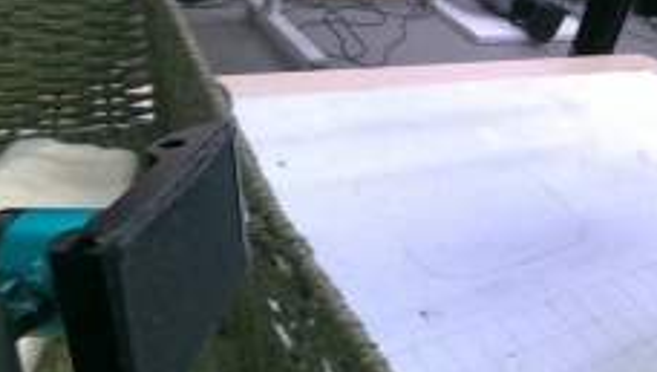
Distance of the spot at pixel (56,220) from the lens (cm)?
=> about 8.4 cm
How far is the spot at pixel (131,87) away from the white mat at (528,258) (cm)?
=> about 28.4 cm
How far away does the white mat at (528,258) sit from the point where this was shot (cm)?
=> about 40.4 cm
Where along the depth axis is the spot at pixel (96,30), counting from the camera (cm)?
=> about 39.7 cm
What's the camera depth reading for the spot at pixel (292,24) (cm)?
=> about 229.9 cm
